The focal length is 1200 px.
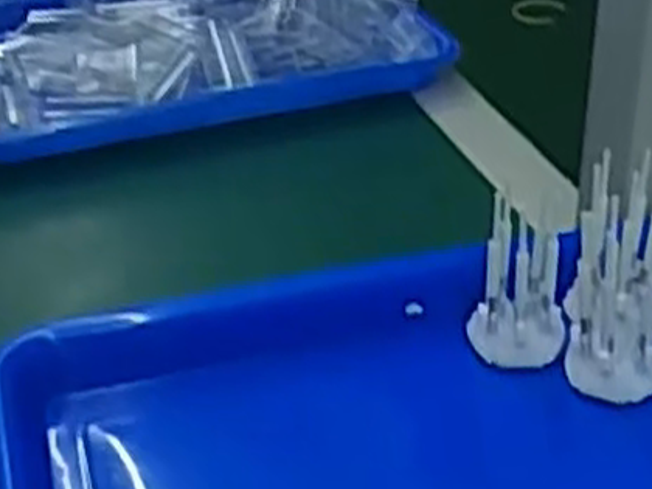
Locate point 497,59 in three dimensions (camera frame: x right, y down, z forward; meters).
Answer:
(0.132, -0.143, 0.932)

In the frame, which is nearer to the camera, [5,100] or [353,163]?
[353,163]

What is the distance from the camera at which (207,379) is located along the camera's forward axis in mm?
513

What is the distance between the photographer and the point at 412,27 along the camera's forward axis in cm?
84.2

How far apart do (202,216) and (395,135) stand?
12.6cm

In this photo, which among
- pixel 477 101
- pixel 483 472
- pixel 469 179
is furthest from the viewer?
pixel 477 101

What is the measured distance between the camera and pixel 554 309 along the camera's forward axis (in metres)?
0.502

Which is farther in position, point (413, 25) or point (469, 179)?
point (413, 25)

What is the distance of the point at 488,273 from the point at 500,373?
0.145ft

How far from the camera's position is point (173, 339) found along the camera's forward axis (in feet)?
1.626

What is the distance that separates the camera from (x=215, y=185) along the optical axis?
0.722m

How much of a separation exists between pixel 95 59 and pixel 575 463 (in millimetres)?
456

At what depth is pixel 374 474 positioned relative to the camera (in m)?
0.548

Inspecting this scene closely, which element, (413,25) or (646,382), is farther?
(413,25)

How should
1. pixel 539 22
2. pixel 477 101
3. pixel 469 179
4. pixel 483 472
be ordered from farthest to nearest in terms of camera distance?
pixel 539 22
pixel 477 101
pixel 469 179
pixel 483 472

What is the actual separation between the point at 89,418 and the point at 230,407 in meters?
0.064

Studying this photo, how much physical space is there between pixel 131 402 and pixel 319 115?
1.012ft

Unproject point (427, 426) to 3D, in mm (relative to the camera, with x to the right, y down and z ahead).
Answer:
(44, 80, 530)

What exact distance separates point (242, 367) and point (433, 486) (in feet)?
0.346

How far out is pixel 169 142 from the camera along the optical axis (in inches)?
30.13

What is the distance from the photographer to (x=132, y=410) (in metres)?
0.503

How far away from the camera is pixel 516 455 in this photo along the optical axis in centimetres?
52.4

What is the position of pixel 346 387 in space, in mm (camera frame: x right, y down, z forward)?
(9, 62, 526)
